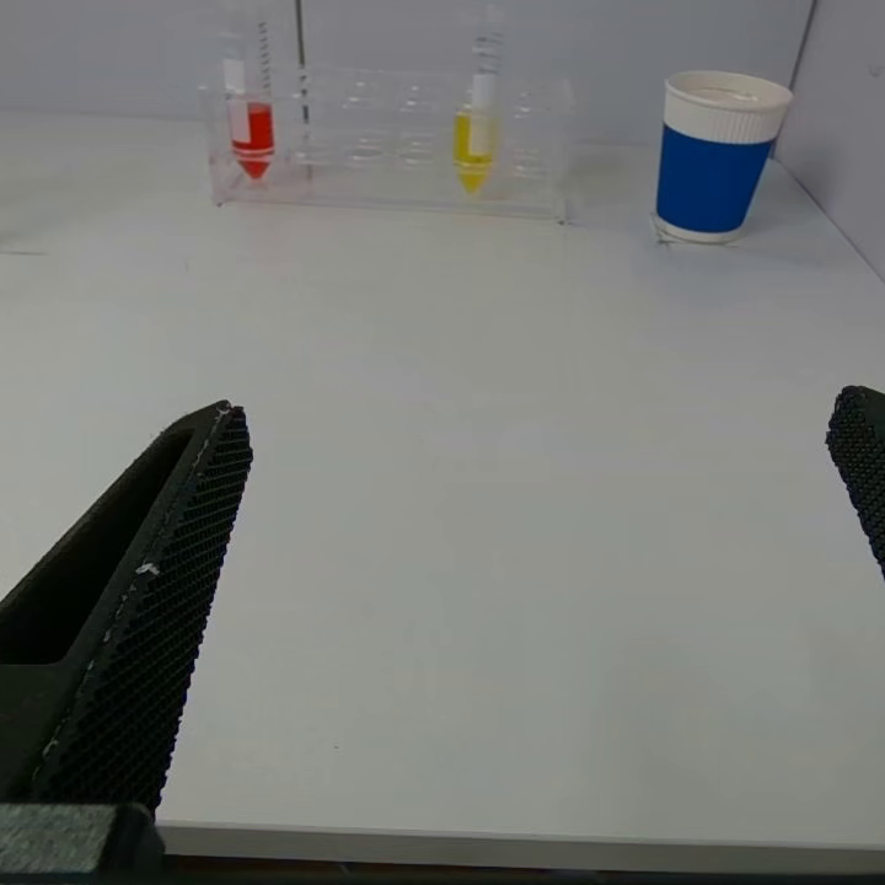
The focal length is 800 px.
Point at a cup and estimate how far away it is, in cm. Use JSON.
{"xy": [725, 108], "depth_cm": 46.1}
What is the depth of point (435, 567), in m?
0.287
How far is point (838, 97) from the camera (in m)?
0.570
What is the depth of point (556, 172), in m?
0.550
